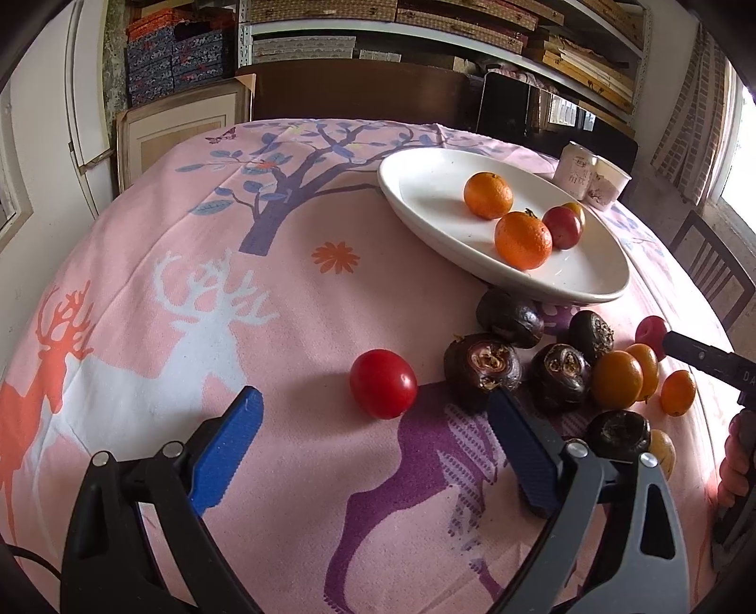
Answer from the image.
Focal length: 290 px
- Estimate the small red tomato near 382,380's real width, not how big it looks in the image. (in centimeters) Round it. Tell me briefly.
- Probably around 3 cm.
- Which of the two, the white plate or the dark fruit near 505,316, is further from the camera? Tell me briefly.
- I think the white plate.
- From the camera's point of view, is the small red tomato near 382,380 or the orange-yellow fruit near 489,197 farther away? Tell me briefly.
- It would be the orange-yellow fruit.
